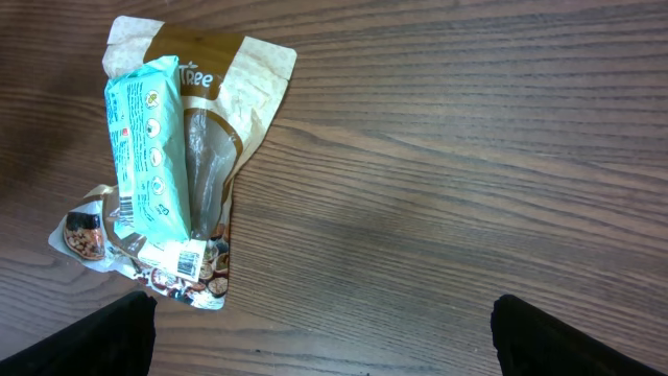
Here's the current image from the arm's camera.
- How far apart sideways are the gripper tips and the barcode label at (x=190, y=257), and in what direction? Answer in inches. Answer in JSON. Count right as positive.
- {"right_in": -4.3}
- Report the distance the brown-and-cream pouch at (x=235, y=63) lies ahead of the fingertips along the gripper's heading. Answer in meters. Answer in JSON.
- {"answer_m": 0.198}
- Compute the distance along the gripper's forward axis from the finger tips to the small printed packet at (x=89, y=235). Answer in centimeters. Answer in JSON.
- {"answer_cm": 16.1}
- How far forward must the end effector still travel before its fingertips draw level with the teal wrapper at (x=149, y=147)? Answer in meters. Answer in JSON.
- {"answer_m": 0.143}
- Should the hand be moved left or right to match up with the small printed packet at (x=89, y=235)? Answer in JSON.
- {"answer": "left"}
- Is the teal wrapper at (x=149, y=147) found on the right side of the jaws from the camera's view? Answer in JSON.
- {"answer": false}
